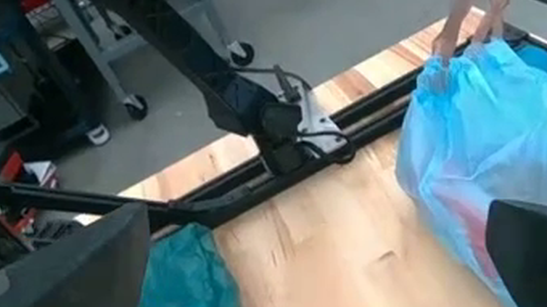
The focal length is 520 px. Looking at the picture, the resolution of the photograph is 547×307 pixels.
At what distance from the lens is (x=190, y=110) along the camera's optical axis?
2.490 metres

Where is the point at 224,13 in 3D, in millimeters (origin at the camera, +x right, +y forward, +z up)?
(-310, 3248, 884)

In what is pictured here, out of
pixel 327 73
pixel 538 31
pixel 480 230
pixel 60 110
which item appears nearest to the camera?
pixel 480 230

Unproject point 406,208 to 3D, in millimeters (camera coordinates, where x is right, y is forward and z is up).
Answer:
(156, 615, -64)

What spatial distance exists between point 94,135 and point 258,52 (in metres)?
0.935

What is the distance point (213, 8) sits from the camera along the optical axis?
2.477m

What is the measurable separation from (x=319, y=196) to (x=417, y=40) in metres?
0.346

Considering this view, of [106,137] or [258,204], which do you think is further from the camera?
[106,137]

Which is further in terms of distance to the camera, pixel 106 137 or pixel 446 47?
pixel 106 137

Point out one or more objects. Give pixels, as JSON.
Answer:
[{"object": "pinkish-brown twist", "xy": [477, 0]}]

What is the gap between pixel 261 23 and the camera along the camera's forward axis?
9.700 feet

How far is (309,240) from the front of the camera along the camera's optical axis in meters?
0.633

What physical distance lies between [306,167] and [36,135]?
226.9cm

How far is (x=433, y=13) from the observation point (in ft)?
7.754

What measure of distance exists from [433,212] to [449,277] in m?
0.092

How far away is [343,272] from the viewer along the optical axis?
58.2cm

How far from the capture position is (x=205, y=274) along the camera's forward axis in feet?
2.039

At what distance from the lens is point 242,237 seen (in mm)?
679
